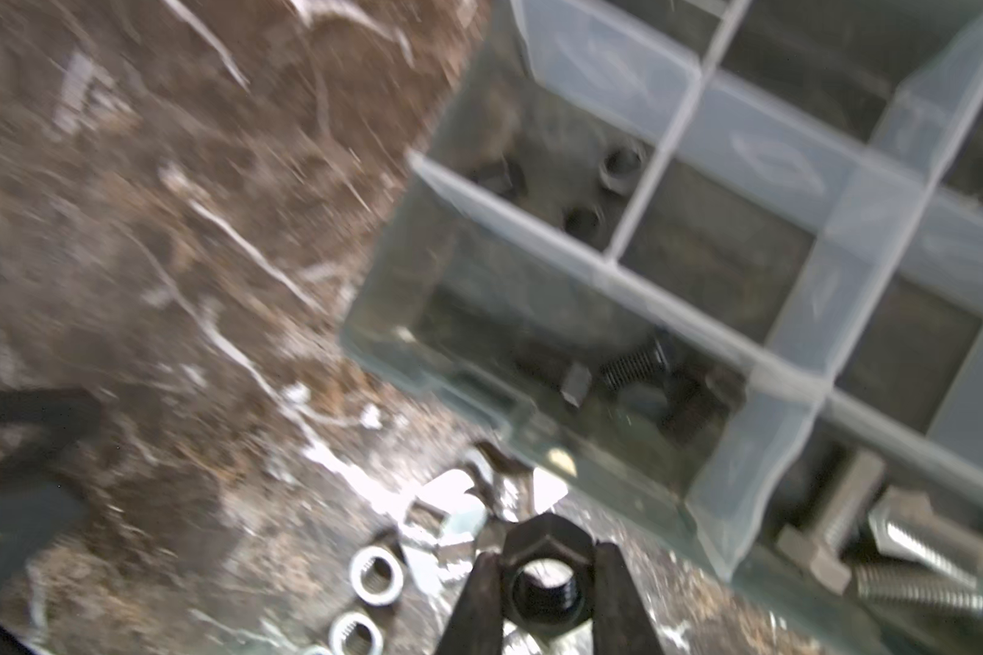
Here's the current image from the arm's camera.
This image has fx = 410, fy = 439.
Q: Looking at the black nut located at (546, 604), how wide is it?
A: 1.9 cm
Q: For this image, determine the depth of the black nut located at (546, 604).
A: 8.8 cm
